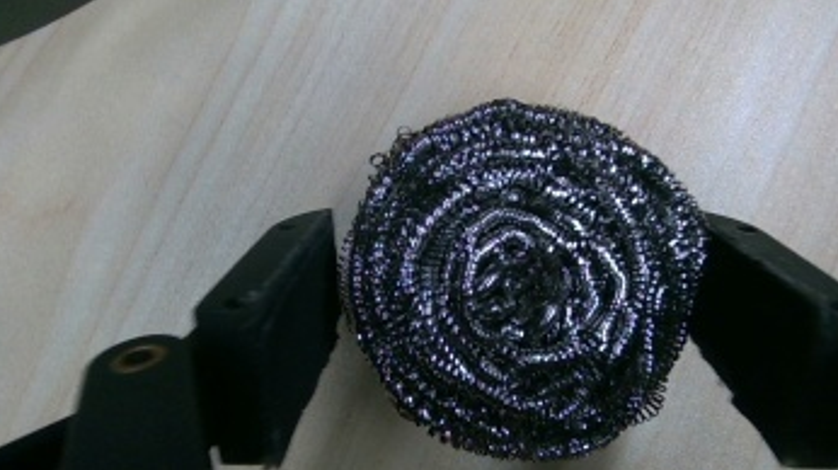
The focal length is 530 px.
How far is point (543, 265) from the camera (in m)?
0.08
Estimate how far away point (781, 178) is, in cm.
11.9
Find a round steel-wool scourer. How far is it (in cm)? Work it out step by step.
Location: (524, 250)
Endpoints: (353, 225), (686, 336)
Span in the image = sqrt((686 - 353)**2 + (336 - 225)**2) = 351 px
Physical span ~ 5.5 cm
Distance from the camera = focal length * physical span / span in the image = 530 * 5.5 / 351 = 8.3 cm
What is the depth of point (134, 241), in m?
0.11
